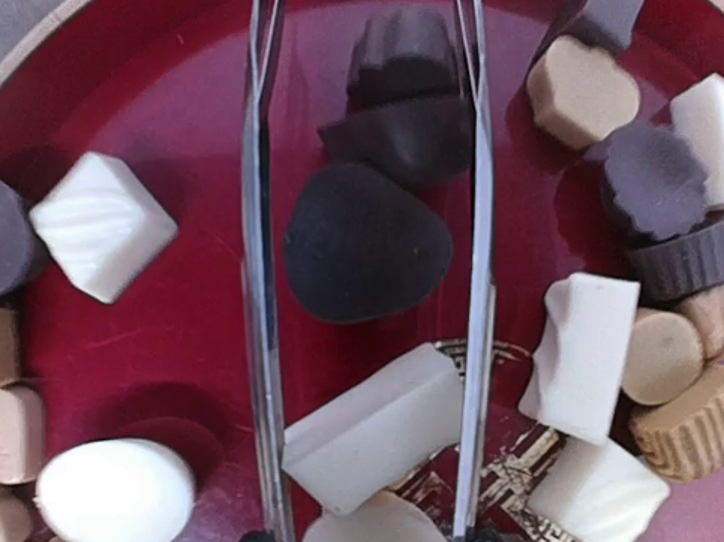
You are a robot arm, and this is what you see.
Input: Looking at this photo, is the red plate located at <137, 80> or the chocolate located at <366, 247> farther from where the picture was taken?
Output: The red plate is further.
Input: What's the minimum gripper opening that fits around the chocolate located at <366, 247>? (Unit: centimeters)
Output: About 3.0 centimeters.
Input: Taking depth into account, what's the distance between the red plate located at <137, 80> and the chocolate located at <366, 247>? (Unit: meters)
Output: Close to 0.081 meters.
